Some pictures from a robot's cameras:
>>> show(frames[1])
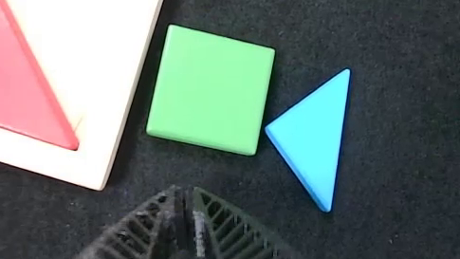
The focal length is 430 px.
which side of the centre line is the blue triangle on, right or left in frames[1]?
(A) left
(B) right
B
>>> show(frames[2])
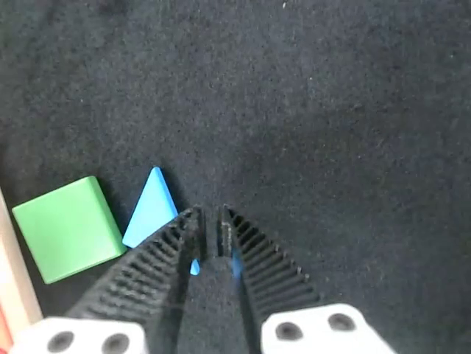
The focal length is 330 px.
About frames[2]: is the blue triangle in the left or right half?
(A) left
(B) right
A
